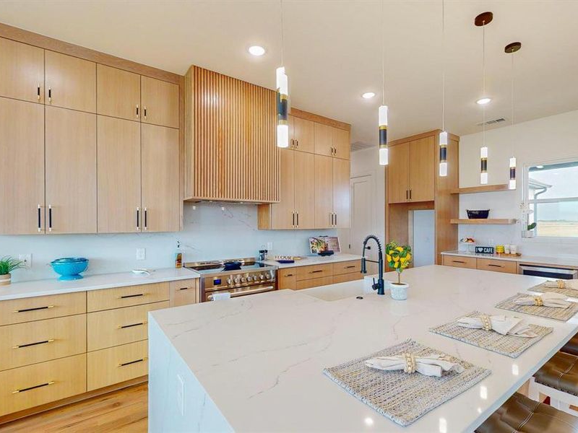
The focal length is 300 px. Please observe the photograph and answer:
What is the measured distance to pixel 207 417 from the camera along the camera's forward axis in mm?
866

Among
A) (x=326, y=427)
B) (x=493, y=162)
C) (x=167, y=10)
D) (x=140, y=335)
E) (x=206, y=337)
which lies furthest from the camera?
(x=493, y=162)

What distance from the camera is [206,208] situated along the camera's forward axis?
11.5 ft

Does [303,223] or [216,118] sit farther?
[303,223]

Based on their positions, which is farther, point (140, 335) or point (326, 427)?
point (140, 335)

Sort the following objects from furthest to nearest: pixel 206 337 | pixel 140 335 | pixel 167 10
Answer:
pixel 140 335 > pixel 167 10 > pixel 206 337

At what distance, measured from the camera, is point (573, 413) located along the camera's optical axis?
200cm

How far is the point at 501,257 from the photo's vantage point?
13.5 feet

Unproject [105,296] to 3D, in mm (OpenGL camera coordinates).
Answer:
(-1476, -645, -2419)

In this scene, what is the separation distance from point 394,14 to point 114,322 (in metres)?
3.18

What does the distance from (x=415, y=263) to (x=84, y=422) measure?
16.9 ft

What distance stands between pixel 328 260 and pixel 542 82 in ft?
9.81

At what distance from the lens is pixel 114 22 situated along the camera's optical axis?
7.19 feet

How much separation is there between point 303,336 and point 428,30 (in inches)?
94.0

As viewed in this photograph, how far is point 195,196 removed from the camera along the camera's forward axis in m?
2.92

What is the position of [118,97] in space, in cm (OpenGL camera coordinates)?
(-155, 109, -274)

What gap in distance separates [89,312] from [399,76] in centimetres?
348

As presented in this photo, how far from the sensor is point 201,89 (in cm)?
290

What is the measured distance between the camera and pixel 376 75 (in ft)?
9.66

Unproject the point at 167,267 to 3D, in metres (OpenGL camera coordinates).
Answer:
(-1.31, -0.55, -3.21)

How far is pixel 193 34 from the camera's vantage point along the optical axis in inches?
91.8

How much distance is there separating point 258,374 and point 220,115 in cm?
267

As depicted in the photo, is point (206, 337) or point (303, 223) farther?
point (303, 223)
